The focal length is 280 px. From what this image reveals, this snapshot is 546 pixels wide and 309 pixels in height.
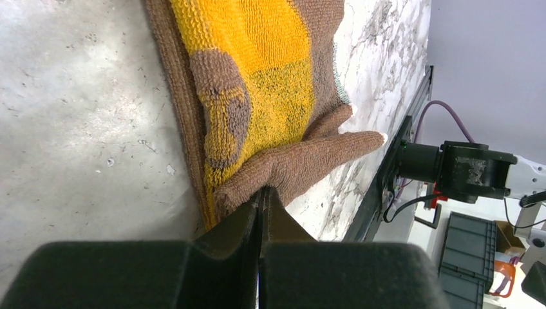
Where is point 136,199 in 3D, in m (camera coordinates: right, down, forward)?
(-0.051, 0.015, 0.101)

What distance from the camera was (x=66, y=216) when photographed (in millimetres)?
83

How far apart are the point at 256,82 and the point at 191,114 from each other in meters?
0.03

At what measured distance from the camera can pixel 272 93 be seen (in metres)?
0.13

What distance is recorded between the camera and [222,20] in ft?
0.34

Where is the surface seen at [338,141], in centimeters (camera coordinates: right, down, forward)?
(3.6, -1.0, 15.9)

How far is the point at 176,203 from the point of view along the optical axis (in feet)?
0.38

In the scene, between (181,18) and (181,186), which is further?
(181,186)

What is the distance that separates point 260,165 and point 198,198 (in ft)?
0.10

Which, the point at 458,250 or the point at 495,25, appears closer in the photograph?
the point at 495,25

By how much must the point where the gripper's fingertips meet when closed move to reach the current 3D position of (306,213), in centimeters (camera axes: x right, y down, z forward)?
(3.3, 2.7, 7.8)

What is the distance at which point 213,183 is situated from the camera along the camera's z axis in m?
0.12

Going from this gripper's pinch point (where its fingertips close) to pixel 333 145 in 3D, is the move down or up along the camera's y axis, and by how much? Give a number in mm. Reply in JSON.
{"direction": "up", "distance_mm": 25}

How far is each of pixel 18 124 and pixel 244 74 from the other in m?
0.07

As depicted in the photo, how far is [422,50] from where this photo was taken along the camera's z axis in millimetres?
539

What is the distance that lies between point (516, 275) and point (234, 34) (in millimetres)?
2828

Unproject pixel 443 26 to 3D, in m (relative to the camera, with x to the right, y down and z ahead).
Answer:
(0.352, -0.277, 0.579)

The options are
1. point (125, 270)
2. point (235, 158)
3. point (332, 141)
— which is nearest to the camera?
point (125, 270)

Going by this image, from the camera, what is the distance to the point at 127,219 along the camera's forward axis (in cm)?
9.9

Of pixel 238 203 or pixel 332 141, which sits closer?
pixel 238 203

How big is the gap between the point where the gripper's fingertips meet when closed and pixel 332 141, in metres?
0.05

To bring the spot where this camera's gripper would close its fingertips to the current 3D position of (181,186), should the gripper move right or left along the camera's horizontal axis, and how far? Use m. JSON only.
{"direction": "left", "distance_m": 0.032}

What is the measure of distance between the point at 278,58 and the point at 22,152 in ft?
0.33

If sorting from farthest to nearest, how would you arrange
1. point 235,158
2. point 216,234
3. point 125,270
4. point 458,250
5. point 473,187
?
1. point 458,250
2. point 473,187
3. point 235,158
4. point 216,234
5. point 125,270

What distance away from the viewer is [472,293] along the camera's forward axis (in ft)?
6.45

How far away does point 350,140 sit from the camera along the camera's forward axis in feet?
0.54

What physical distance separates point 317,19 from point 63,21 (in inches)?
4.52
